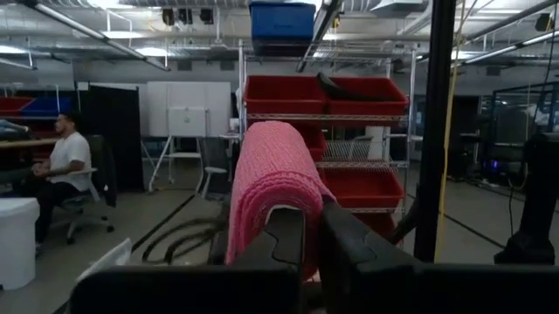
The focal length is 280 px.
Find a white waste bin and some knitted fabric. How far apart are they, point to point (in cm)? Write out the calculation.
White waste bin: pixel (18, 208), depth: about 194.1 cm
Knitted fabric: pixel (276, 174), depth: about 9.3 cm
Gap in the image plane: about 185.1 cm
Depth gap = 194.1 - 9.3 = 184.8 cm
Straight-line distance = sqrt(gap in the image plane^2 + depth gap^2) = sqrt(185.1^2 + 184.8^2) = 261.6 cm
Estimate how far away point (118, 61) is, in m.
4.924
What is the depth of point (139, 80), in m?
4.949
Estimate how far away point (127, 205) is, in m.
3.894
